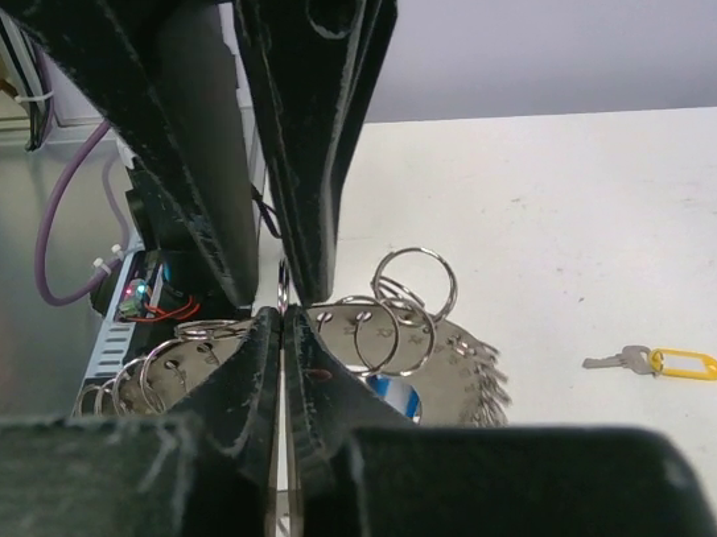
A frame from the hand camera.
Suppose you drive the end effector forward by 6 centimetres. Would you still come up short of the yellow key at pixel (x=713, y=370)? yes
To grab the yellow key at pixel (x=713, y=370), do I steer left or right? right
